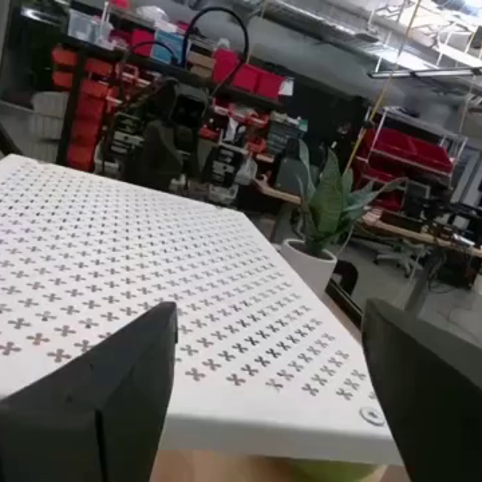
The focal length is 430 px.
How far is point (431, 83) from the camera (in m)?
4.961
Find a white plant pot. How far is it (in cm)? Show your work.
Location: (316, 268)
Edges: (291, 240), (329, 278)
Size in pixels = √((329 - 291)² + (278 - 240)²) = 54 px
Actual size ≈ 9.0 cm
Depth = focal length · actual size / size in pixels = 430 · 9.0 / 54 = 71.7 cm
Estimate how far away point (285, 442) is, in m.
0.160
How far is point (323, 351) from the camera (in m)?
0.217
